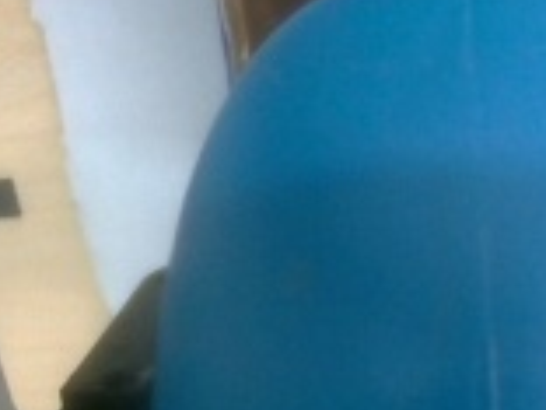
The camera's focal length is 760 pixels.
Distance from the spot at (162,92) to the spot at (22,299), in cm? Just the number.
15.5
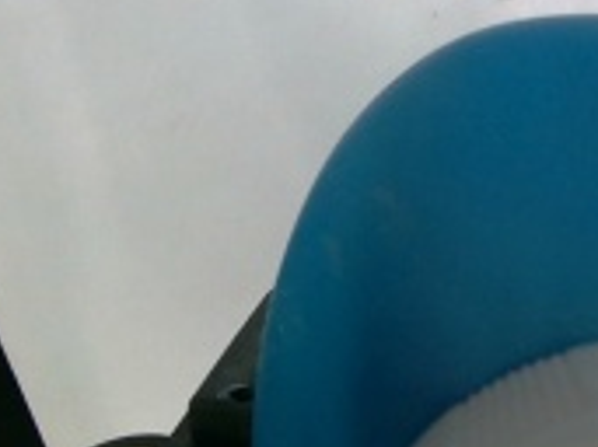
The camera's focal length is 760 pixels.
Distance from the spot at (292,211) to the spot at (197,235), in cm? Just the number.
3.0
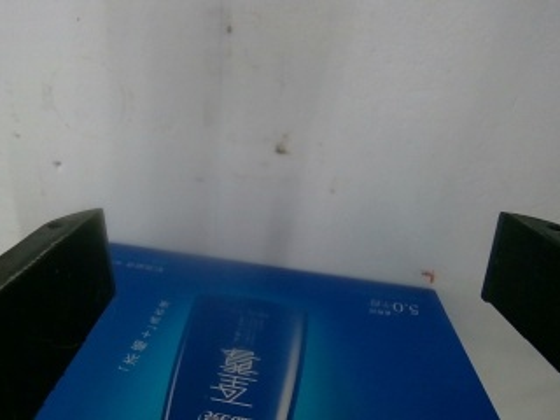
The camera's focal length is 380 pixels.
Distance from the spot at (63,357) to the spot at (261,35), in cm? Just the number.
19.4
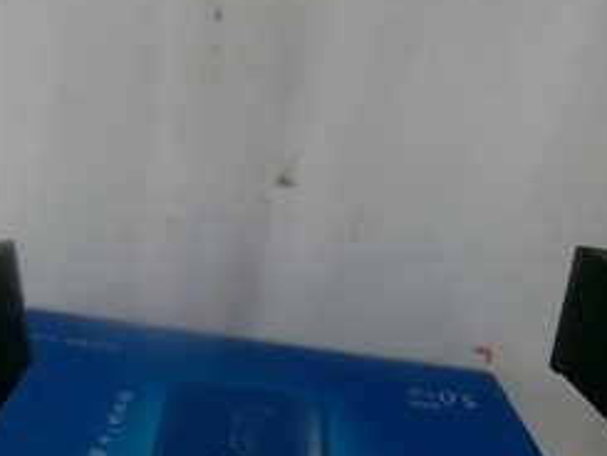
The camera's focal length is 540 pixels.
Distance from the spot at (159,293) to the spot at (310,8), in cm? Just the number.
15.0
